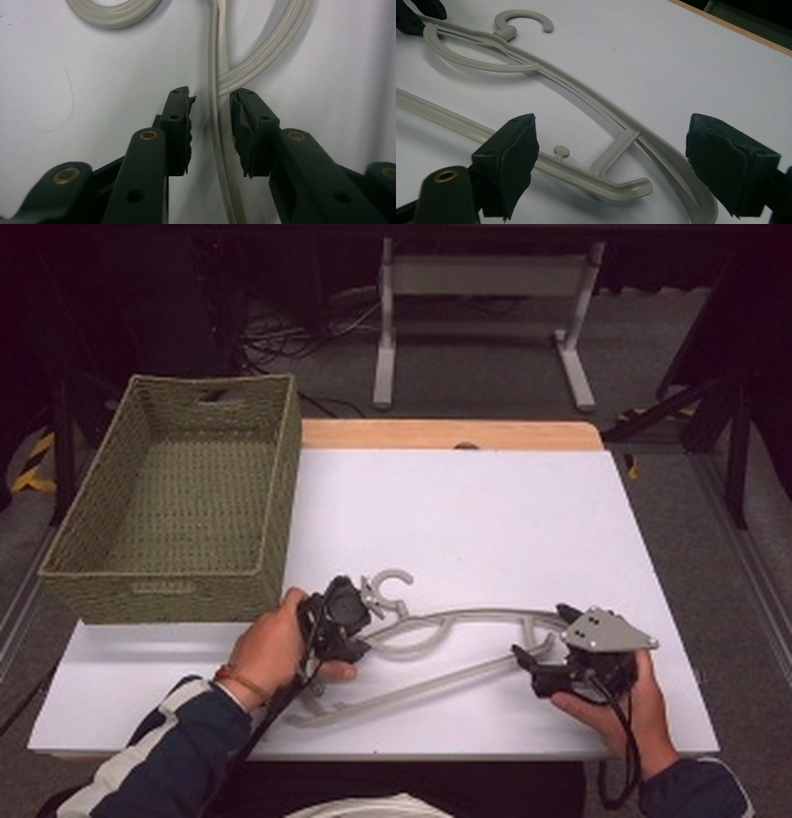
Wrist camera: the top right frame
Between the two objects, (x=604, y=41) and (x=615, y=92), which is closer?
(x=615, y=92)

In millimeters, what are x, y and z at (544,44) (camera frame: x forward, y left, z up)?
(231, 56, 77)

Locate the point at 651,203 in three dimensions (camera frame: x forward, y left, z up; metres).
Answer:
(0.138, -0.039, -0.062)

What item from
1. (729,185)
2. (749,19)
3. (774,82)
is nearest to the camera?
(729,185)

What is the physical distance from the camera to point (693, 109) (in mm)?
205

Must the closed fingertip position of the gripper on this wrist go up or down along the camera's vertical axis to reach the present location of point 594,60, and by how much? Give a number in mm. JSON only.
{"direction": "up", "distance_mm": 65}

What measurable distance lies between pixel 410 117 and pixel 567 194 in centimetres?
12.5

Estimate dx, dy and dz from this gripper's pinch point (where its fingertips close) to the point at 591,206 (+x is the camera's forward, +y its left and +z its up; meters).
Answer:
(0.014, 0.010, -0.053)

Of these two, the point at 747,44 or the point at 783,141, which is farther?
the point at 747,44

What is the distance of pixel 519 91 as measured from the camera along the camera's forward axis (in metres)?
0.180

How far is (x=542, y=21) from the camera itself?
0.258 m

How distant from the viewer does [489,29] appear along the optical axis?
230 mm

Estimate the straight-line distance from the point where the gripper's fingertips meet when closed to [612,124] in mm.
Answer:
63

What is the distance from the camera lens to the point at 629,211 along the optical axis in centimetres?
12.0

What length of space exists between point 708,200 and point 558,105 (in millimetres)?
129

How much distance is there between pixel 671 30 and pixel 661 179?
0.252 meters

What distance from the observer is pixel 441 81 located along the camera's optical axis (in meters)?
0.170

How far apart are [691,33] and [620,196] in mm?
303

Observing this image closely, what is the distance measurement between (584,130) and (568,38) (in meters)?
0.134

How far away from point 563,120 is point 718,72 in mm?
214

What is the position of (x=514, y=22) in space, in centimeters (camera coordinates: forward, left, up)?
(24.9, 9.8, 11.1)

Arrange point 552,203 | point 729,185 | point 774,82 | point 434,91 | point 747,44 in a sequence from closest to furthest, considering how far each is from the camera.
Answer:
1. point 729,185
2. point 552,203
3. point 434,91
4. point 774,82
5. point 747,44

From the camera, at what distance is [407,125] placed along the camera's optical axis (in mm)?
141

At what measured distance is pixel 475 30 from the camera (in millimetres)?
205

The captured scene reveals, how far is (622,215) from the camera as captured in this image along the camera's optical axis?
0.116 m

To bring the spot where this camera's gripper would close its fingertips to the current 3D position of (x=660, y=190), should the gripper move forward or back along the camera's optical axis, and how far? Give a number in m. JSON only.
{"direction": "forward", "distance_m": 0.025}

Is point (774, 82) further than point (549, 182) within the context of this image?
Yes
